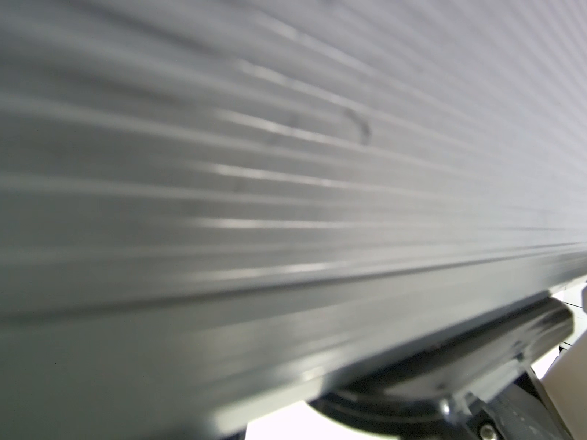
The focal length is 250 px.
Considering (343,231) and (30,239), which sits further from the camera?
(343,231)

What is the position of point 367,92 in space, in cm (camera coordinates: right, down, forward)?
(1.4, -2.2, 4.5)

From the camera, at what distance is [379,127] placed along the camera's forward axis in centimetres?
4.8

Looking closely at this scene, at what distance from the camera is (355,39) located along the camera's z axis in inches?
1.57

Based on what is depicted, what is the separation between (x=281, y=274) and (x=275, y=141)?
2.1 centimetres

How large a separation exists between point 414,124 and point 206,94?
4.3cm

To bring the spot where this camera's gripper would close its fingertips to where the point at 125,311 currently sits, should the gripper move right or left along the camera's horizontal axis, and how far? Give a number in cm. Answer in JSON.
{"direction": "left", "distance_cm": 2.9}

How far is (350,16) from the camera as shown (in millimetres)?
38

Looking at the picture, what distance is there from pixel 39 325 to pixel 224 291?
0.021 meters

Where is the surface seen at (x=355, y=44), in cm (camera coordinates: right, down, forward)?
(1.0, -2.7, 4.0)

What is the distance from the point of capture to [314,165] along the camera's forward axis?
4.2 cm

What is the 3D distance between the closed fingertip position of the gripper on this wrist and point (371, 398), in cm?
2.9

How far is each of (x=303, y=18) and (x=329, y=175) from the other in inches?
0.87

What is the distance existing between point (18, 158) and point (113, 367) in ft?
0.087

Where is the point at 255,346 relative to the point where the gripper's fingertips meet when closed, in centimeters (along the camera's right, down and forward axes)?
(-1.3, -2.8, -4.9)

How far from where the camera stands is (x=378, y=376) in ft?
0.248

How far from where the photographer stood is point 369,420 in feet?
0.259

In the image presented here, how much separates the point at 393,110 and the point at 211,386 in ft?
0.199

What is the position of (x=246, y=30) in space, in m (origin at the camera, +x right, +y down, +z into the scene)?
(-0.006, -0.023, 0.033)

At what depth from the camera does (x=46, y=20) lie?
2.5 centimetres

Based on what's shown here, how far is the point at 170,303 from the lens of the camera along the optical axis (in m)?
0.037

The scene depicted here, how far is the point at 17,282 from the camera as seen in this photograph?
2.9 centimetres
